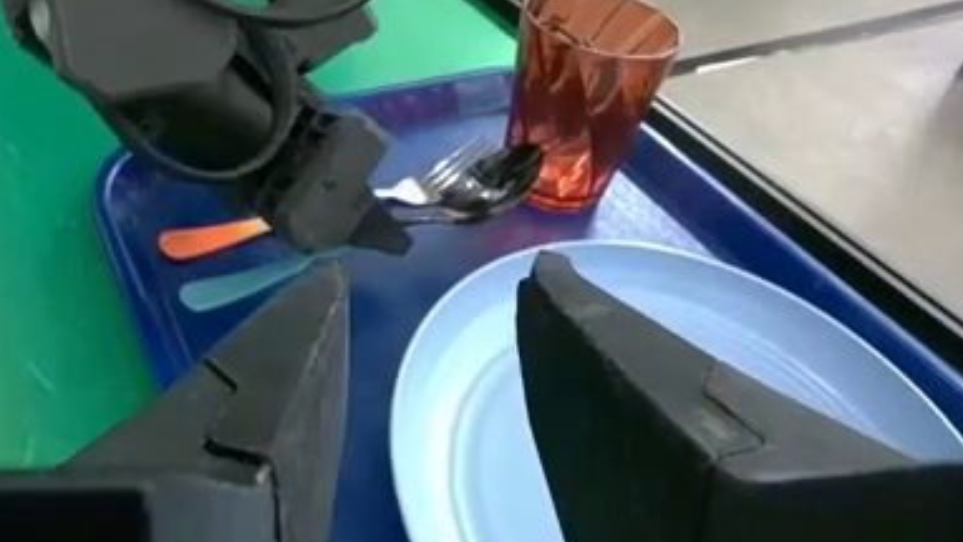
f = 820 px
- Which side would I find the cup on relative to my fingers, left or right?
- right
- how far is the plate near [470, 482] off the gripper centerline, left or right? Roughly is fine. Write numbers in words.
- right twenty-nine millimetres
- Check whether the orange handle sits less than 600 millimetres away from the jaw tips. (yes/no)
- yes
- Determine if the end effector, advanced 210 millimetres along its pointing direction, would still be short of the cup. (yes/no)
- yes
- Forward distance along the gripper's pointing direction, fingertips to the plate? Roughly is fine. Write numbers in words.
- one hundred seventy-seven millimetres
